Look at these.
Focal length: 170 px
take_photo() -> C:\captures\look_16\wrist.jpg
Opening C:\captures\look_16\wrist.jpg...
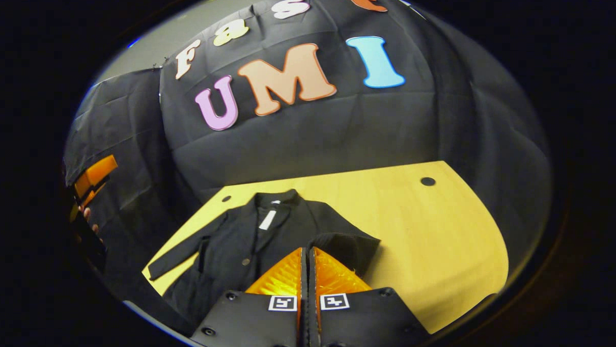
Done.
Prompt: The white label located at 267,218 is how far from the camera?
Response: That's 507 millimetres.

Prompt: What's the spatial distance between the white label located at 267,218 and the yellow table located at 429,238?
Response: About 465 millimetres, straight-line.

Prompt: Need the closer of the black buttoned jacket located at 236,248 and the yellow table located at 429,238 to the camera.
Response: Looks like the yellow table.

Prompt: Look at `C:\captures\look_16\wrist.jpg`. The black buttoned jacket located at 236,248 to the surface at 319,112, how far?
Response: approx 627 millimetres

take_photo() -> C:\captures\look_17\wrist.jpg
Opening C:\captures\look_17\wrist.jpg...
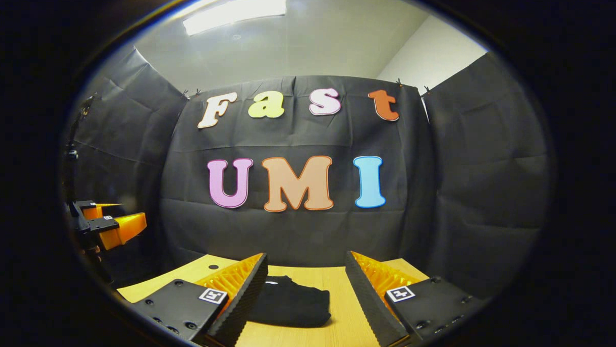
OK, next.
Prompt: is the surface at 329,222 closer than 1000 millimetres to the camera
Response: Yes

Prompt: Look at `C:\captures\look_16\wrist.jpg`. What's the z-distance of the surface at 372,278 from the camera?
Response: It's about 243 millimetres away.

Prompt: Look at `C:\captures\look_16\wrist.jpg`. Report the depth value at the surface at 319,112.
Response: I'd say 648 millimetres.

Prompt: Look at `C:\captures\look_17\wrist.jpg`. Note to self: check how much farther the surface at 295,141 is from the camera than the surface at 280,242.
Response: Looks like 140 millimetres.

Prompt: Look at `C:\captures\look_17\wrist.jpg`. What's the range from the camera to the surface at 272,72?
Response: Depth: 1855 millimetres.

